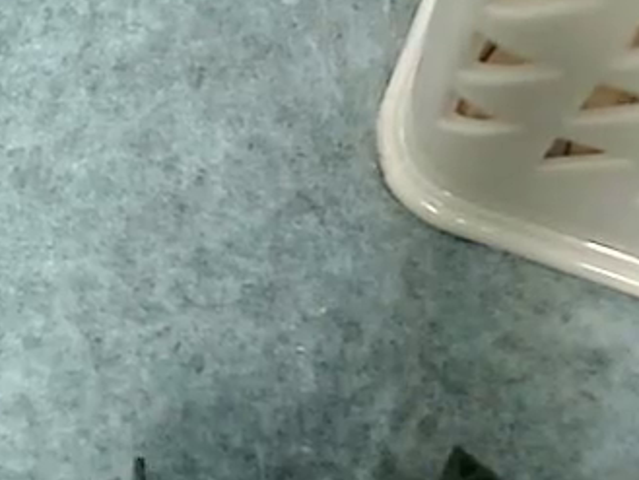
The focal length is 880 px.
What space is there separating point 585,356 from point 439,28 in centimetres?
6.8

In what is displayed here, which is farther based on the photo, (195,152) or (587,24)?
(195,152)

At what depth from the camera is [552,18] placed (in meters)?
0.11

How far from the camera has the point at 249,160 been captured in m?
0.16

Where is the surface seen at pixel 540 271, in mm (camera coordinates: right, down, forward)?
(39, 6, 163)

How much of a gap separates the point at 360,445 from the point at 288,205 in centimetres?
4.5

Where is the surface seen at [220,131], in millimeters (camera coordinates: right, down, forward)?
(-18, -20, 163)

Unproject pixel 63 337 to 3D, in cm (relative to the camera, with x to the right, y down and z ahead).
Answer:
(-4.5, 1.7, 15.1)

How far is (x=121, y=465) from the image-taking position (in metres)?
0.15

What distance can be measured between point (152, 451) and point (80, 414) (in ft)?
0.05

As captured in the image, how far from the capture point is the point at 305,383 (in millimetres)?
153

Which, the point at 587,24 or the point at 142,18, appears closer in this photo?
the point at 587,24

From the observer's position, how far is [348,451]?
0.15 m

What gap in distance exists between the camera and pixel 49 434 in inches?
5.78

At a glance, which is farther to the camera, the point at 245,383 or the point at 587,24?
the point at 245,383

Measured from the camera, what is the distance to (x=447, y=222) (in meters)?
0.16

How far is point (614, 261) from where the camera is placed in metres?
0.16

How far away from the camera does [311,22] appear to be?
0.17 meters

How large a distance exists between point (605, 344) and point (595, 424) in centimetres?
1.4

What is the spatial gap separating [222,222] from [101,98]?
32 millimetres

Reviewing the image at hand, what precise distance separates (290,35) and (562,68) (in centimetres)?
6.4
